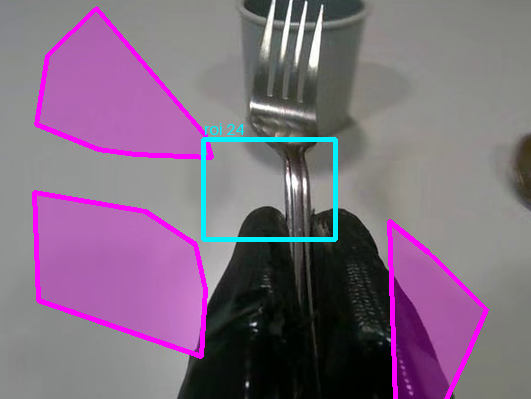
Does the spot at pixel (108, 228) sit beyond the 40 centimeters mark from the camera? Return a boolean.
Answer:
false
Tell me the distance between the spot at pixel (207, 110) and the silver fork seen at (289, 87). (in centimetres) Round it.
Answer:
19 centimeters
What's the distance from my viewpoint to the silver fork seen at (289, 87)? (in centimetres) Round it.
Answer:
13 centimeters
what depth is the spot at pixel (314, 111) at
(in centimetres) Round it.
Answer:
13 centimeters
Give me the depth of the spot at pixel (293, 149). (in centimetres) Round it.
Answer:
12 centimeters
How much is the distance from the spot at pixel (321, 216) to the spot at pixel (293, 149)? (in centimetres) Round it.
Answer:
3 centimeters
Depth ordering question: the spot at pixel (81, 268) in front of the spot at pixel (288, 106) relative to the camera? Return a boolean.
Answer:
false
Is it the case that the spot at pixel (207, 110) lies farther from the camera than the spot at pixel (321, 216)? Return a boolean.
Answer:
true
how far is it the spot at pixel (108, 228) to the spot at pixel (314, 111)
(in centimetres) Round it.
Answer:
15 centimeters
